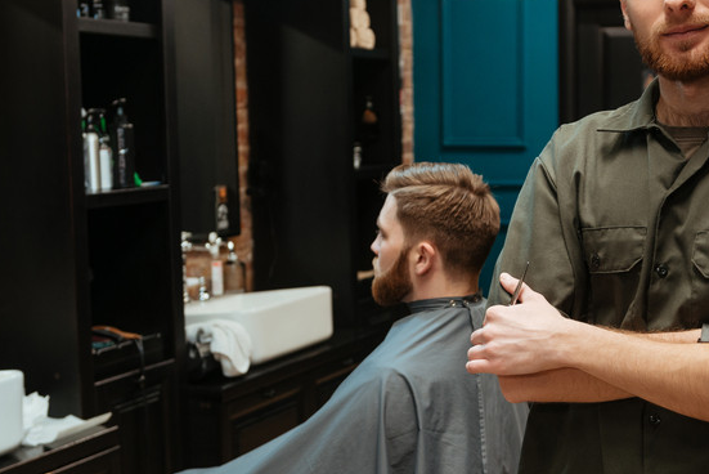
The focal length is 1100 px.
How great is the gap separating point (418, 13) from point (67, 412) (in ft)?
11.5

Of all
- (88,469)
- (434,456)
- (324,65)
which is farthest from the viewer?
(324,65)

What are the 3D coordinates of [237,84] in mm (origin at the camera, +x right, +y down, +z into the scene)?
(-493, -644, 4653)

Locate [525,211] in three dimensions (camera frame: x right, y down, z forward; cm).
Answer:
(24, -4, 154)

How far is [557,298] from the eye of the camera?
146 centimetres

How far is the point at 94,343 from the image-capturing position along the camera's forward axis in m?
3.36

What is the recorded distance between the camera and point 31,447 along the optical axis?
9.26ft

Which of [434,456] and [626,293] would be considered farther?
[434,456]

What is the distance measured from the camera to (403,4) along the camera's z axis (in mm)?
5930

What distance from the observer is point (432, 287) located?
8.36ft

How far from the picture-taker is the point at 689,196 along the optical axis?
1.39 metres

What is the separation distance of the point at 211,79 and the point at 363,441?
250cm

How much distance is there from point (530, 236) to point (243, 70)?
132 inches

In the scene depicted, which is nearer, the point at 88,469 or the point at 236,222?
the point at 88,469

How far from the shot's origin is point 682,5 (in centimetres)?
134

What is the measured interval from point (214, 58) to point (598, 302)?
3.21 metres

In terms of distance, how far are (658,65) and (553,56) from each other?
444 centimetres

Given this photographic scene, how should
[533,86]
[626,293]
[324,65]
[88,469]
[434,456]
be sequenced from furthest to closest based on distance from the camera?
[533,86] → [324,65] → [88,469] → [434,456] → [626,293]

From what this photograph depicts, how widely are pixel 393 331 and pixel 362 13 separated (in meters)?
2.57

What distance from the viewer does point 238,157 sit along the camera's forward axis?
182 inches

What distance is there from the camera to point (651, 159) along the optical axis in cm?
143

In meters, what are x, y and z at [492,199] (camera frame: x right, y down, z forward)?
(0.33, -0.09, 2.58)

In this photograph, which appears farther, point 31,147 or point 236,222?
point 236,222
